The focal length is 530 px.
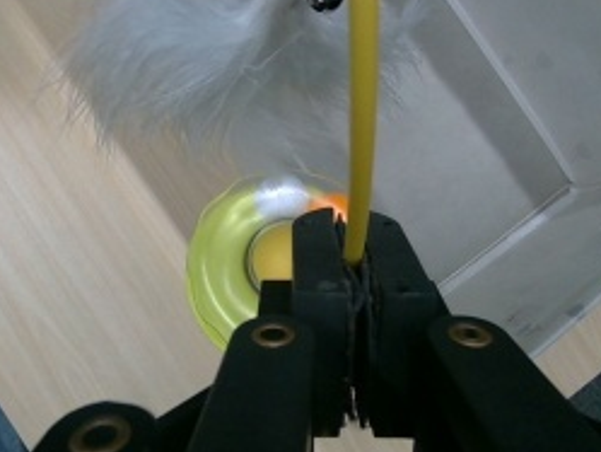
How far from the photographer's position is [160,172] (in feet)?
1.574

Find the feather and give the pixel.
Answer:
[172,44]

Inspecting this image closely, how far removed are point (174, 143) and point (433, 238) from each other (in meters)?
0.258

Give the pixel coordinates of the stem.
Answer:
[363, 85]

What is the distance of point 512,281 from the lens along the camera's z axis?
42.3 cm

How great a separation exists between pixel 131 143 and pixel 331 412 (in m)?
0.438

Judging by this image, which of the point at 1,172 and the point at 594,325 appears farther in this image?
the point at 594,325

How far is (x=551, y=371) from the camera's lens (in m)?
0.508

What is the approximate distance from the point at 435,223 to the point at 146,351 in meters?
0.292

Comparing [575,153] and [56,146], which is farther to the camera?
[575,153]

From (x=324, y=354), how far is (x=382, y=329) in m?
0.010

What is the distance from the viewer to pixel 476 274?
498 mm

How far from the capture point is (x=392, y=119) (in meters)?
0.506

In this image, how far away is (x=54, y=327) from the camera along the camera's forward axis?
1.503ft

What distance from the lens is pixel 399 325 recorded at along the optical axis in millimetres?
80

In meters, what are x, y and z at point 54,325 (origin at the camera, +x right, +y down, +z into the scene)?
(-0.216, 0.087, 0.459)

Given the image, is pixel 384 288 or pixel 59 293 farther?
pixel 59 293

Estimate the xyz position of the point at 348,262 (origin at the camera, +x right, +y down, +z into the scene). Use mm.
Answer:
(9, 7, 96)

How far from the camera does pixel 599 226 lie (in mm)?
408
